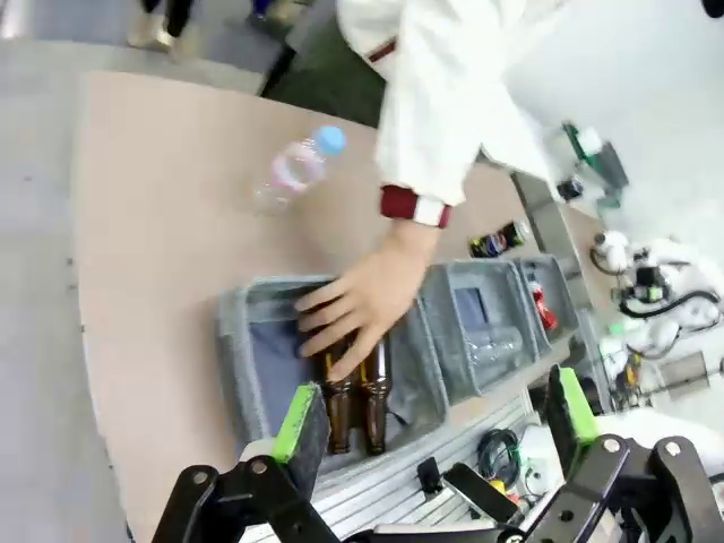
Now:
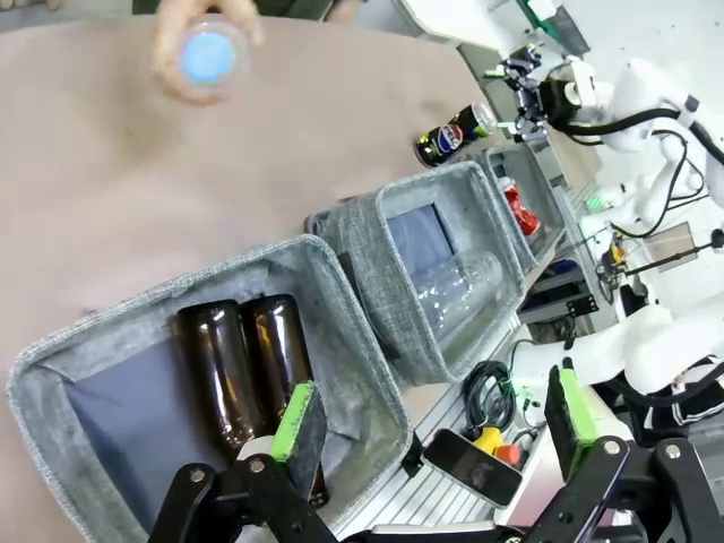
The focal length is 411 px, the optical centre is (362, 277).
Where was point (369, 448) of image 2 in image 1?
[416, 428]
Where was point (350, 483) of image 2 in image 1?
[403, 442]
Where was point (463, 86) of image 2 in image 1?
[510, 205]
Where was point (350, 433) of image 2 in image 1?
[404, 417]
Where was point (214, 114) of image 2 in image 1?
[347, 193]
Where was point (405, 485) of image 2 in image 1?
[421, 506]
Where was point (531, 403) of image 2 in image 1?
[532, 473]
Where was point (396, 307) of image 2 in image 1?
[449, 337]
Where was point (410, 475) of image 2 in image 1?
[427, 498]
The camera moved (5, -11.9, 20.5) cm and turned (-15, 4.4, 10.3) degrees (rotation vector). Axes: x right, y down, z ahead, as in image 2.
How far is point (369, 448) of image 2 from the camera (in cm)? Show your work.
Same point in image 1: (416, 428)
Lens distortion: too large to triangulate
Depth by eye ≈ 38.7 cm
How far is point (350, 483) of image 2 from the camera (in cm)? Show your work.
Same point in image 1: (403, 442)
Lens distortion: too large to triangulate
Depth by eye ≈ 34.1 cm
